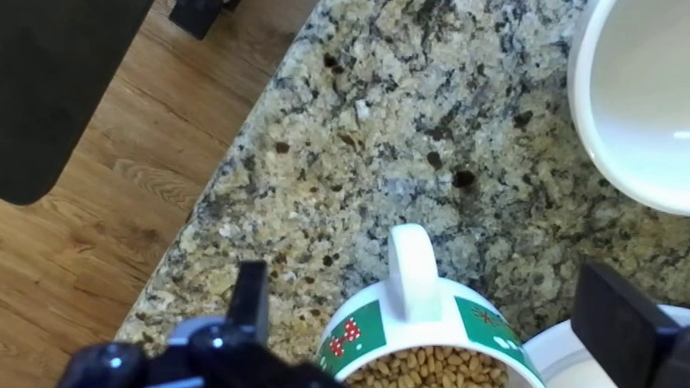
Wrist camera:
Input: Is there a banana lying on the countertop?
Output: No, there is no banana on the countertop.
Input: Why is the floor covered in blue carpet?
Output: The floor isn't blue carpet; it has a brown wood look.
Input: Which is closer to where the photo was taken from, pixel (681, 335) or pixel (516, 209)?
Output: pixel (681, 335)
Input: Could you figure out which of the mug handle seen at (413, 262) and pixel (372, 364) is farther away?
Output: pixel (372, 364)
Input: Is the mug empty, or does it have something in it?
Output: The mug has a lot of small tan pieces in it, which look like grains or nuts.
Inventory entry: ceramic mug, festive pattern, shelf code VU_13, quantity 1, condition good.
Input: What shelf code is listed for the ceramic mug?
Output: VU_13
